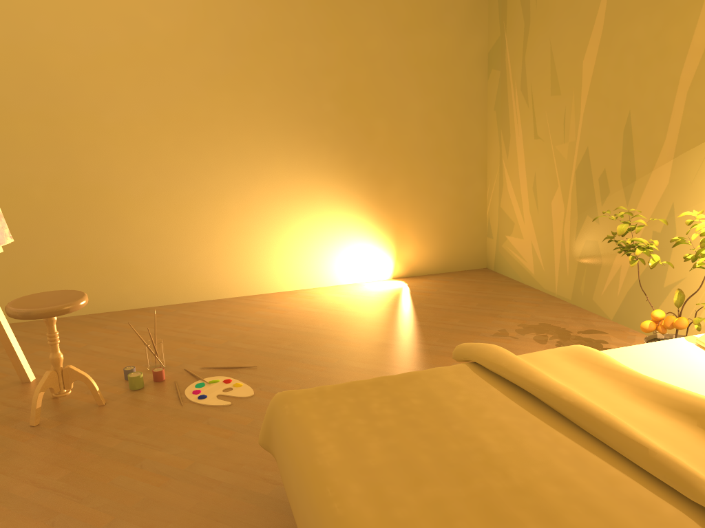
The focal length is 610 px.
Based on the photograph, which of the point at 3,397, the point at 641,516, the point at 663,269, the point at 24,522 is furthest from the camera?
the point at 663,269

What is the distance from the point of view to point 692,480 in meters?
1.36

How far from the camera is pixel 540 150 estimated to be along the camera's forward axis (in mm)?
4411

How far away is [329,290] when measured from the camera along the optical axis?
4.86m

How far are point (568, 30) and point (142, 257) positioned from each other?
11.0ft

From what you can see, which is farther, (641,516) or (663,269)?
(663,269)

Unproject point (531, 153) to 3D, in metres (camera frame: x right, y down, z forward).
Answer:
(1.33, -0.82, 4.53)

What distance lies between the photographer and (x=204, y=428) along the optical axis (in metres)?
2.69

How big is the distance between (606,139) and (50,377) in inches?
132

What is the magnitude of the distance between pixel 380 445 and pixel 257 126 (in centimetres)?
337

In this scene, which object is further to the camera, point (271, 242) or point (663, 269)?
point (271, 242)

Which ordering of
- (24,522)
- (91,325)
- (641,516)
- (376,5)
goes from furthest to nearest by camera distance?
1. (376,5)
2. (91,325)
3. (24,522)
4. (641,516)

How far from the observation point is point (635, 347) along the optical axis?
238 cm

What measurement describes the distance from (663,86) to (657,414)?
2.20 meters

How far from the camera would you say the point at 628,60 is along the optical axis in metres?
3.50

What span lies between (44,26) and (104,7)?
408 millimetres

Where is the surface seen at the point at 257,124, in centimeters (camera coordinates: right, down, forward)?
(-71, -105, 456)

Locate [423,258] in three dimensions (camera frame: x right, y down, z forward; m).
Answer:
(0.60, -0.04, 5.18)

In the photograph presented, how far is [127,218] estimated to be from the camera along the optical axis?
14.6 feet

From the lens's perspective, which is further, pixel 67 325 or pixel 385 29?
pixel 385 29

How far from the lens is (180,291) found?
183 inches

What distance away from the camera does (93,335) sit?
4.02 meters

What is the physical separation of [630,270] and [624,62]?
1217 mm
